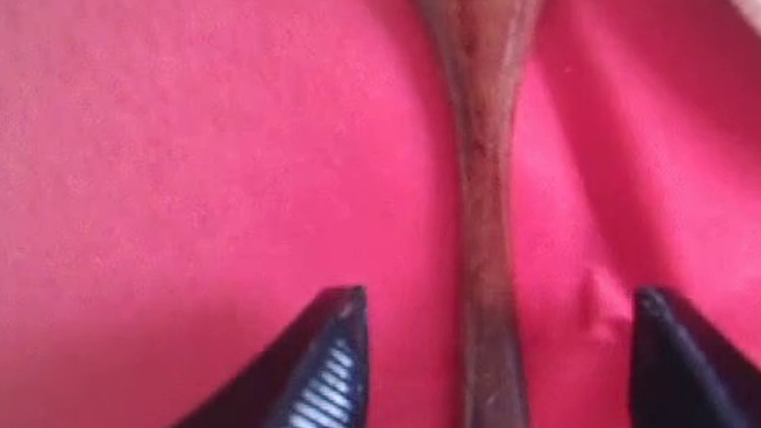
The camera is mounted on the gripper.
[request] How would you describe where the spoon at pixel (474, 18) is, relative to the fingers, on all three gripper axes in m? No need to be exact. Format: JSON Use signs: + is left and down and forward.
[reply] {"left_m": 0.00, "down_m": -0.05, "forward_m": 0.01}
